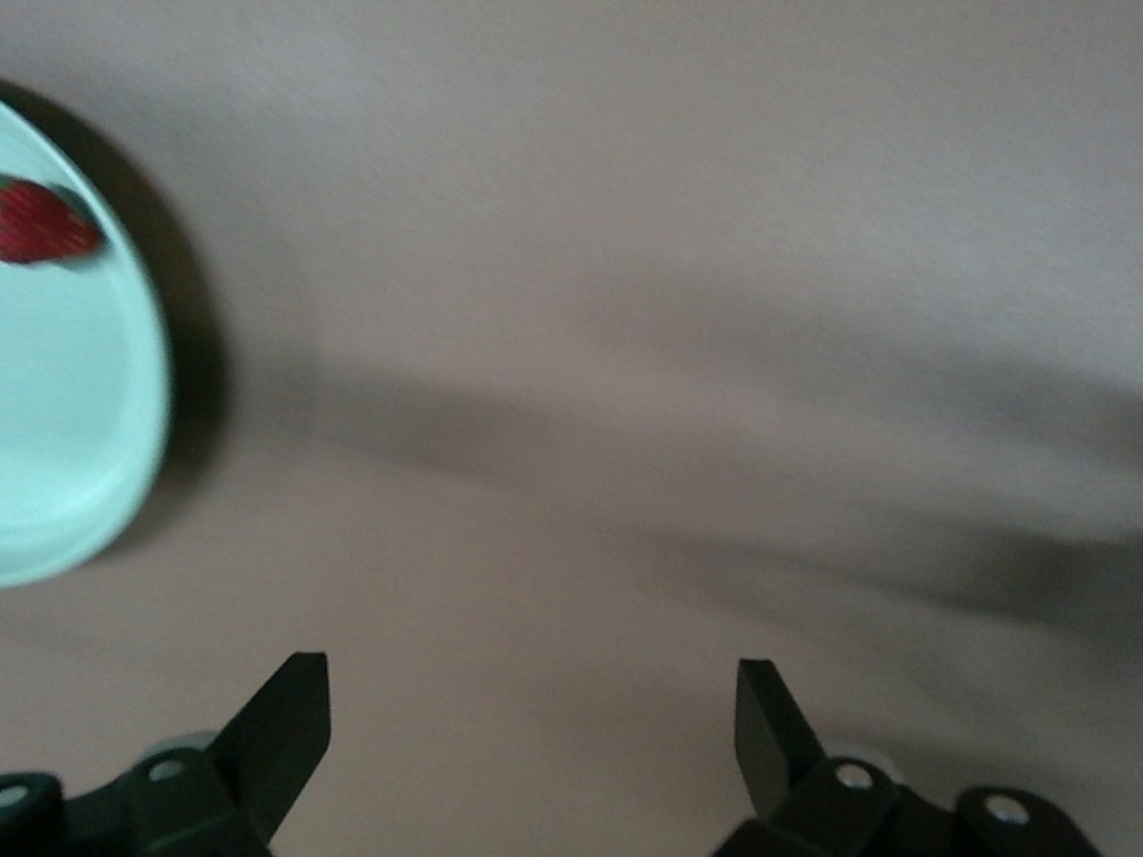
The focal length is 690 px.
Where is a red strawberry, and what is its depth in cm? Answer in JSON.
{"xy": [41, 227], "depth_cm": 23.1}
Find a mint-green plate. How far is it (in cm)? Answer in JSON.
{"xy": [84, 365], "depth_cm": 26.6}
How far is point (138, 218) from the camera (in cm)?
25.3
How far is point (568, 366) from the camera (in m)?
0.27
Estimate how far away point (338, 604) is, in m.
0.30
